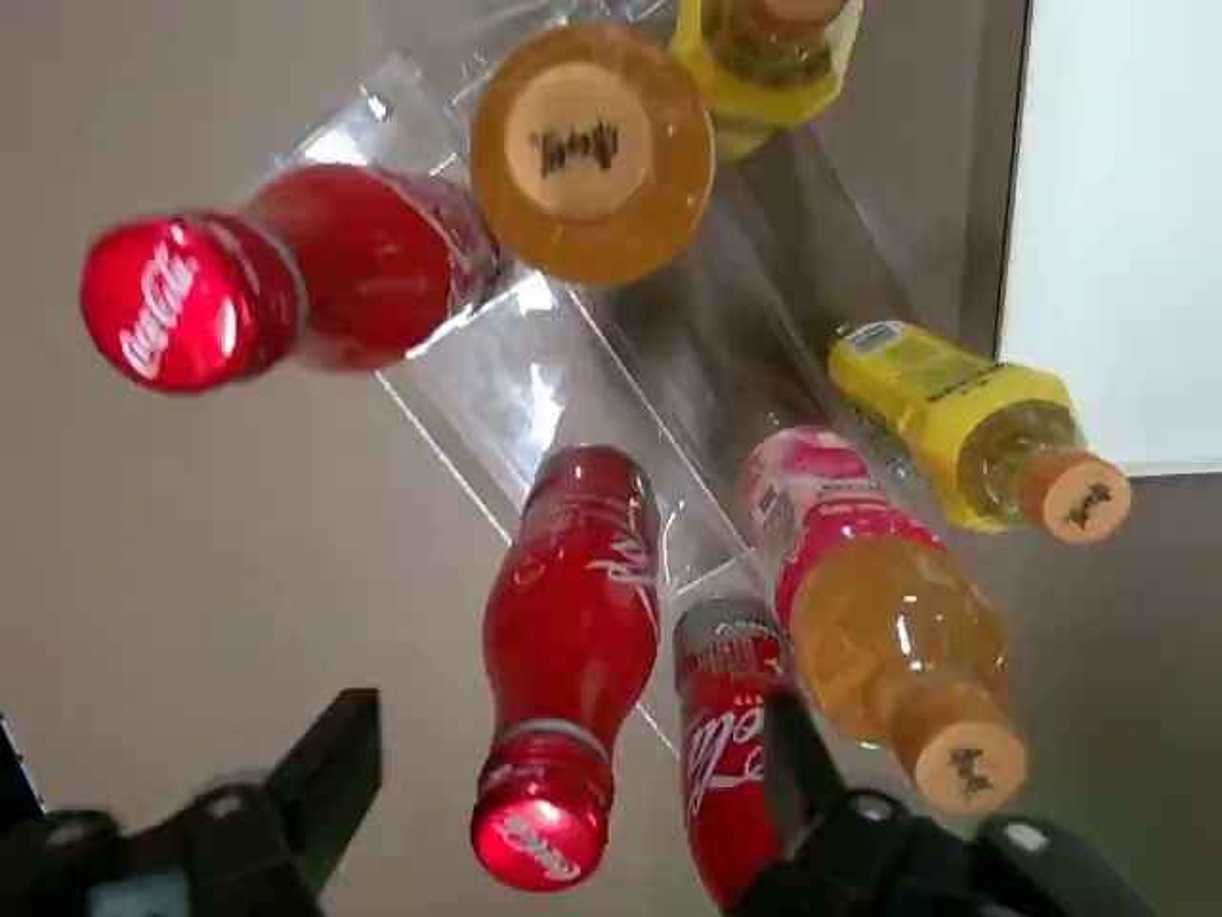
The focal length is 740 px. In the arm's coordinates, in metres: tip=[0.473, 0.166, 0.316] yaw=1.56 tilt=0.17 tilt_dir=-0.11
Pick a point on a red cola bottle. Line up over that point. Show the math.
Red cola bottle: pixel (569, 616)
Spot straight below the gripper: (587, 623)
Gap right in the image ≈ -0.005 m
Gap up in the image ≈ 0.000 m
Image right, in the arm's axes = (cos(yaw), sin(yaw)) = (cos(1.56), sin(1.56)) = (0.011, 1.000)
Image up, in the arm's axes = (-sin(yaw), cos(yaw)) = (-1.000, 0.011)
Move = gap right × image right + gap up × image up = -0.005 × (0.011, 1.000) + 0.000 × (-1.000, 0.011) = (0.000, -0.005) m
Goal = tip + move = (0.473, 0.166) + (0.000, -0.005) = (0.473, 0.161) m
Distance to move = √(0.000² + (-0.005)²) = 0.005 m
Lined up before moving (within 0.02 m)? 0.005 < 0.02, so yes
